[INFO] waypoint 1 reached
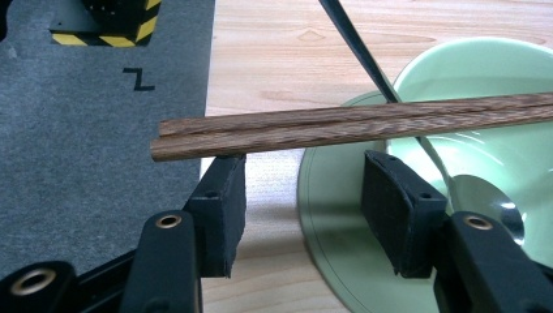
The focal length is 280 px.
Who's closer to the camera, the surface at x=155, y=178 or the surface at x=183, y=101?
surface at x=155, y=178
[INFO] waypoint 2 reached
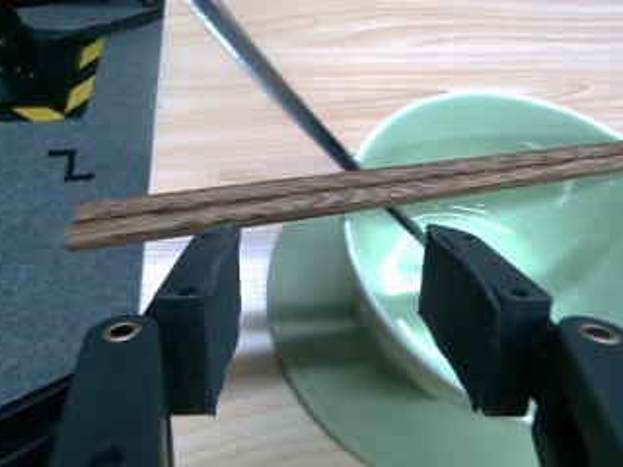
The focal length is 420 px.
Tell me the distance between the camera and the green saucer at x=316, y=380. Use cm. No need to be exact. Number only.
22
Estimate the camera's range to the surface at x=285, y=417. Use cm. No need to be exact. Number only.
21
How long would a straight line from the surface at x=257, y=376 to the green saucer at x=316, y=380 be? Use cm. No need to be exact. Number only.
3
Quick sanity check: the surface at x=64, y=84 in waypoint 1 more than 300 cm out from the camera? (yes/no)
No
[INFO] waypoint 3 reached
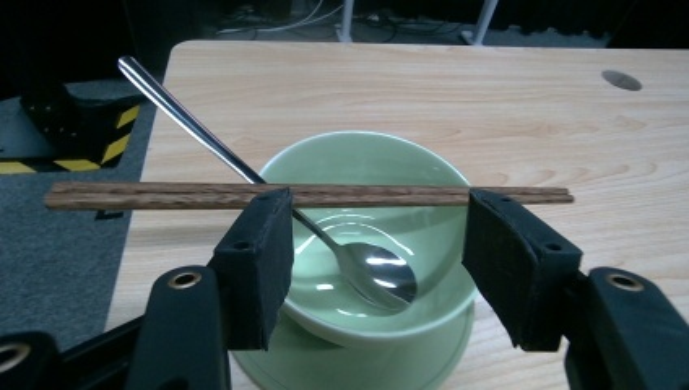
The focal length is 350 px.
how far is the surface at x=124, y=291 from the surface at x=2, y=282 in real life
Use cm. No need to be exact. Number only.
93
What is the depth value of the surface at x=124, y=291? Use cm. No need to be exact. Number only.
24
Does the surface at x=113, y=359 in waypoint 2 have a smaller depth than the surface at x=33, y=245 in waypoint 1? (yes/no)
Yes
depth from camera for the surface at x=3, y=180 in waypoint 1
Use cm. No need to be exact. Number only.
94
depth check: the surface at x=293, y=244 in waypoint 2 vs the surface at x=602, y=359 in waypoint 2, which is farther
surface at x=293, y=244 in waypoint 2
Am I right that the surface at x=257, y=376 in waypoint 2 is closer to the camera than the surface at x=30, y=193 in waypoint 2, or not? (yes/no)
Yes
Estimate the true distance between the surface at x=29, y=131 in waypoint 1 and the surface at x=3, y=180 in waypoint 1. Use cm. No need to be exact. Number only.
19
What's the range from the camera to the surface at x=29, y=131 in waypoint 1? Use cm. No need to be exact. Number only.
101
